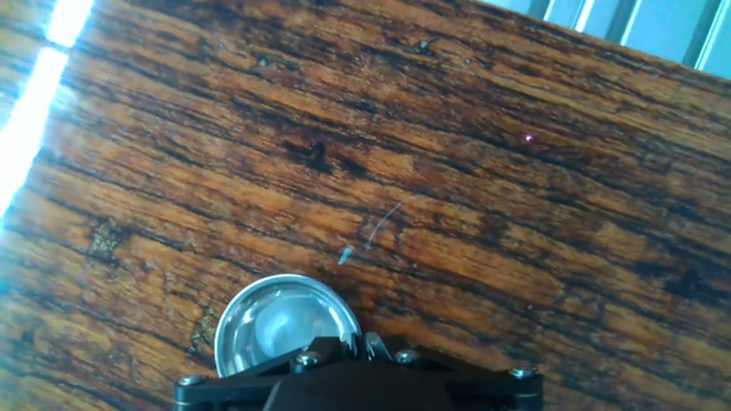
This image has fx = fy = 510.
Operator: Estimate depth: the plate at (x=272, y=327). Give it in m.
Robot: 0.244 m
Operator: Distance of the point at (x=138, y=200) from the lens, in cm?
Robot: 28.2 cm
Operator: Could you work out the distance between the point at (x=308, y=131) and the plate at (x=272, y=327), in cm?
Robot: 10.1 cm
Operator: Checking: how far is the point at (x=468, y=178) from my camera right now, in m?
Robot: 0.266 m
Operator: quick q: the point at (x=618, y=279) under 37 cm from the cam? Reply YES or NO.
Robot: YES
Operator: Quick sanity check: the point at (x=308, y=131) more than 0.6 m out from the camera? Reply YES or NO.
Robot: NO
